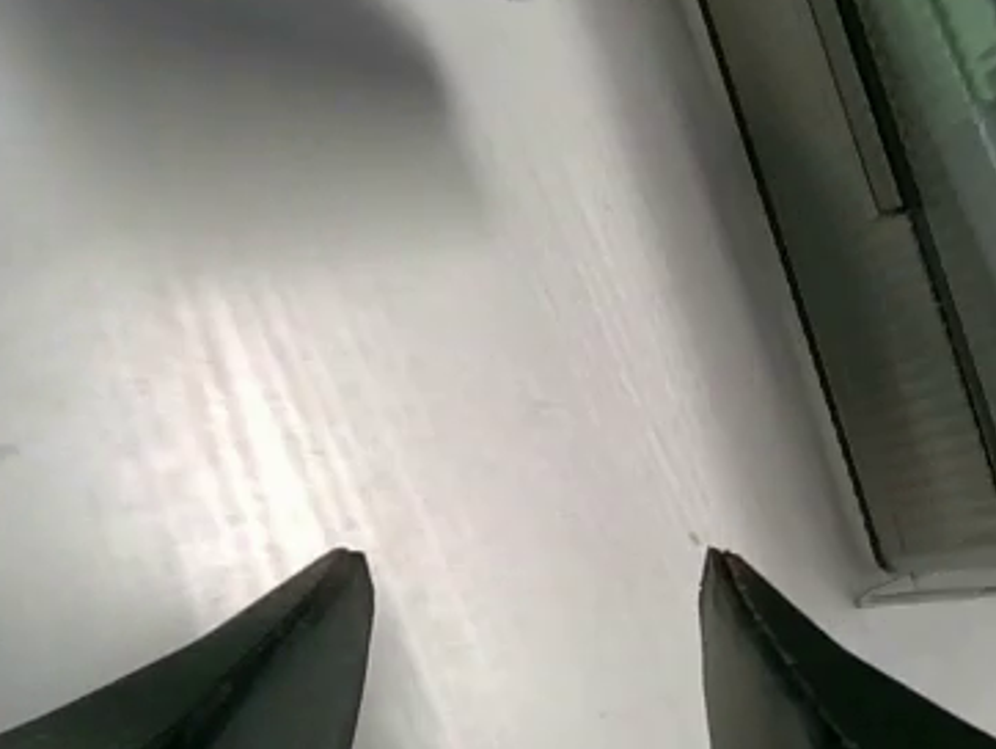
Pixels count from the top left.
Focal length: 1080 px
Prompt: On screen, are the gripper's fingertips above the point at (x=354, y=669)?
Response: Yes

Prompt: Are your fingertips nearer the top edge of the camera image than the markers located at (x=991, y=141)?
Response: No

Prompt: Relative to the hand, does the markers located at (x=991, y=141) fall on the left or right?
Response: Right

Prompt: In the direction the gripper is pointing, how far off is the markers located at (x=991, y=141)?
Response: 4.3 inches

